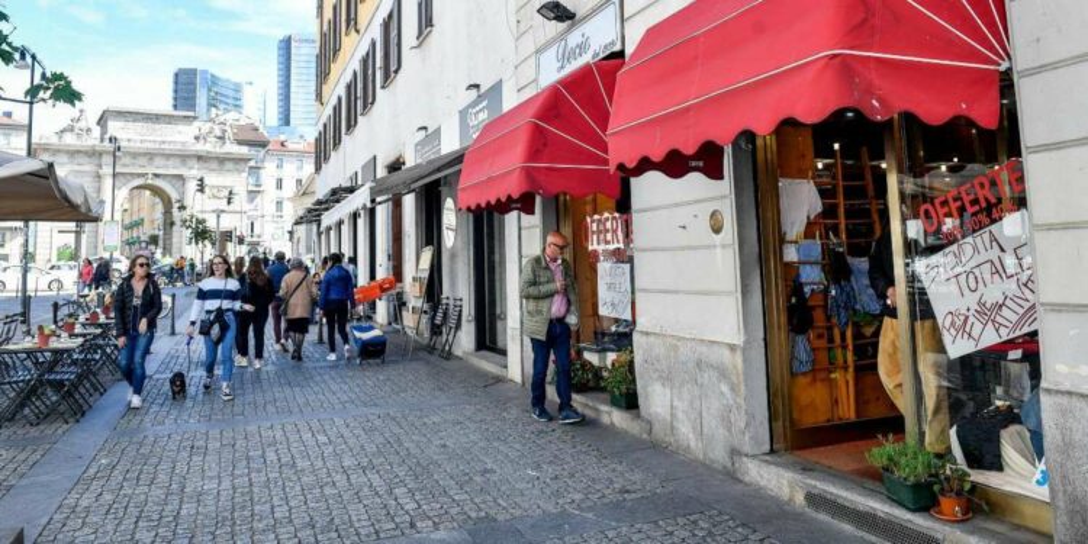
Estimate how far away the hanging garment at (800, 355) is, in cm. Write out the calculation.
Edges: (801, 333), (803, 373)
Real span ~ 32.0 cm
Span in the image = sqrt((803 - 801)**2 + (373 - 333)**2) = 40 px
Focal length ~ 650 px
Depth = focal length * real span / span in the image = 650 * 32.0 / 40 = 520.0 cm
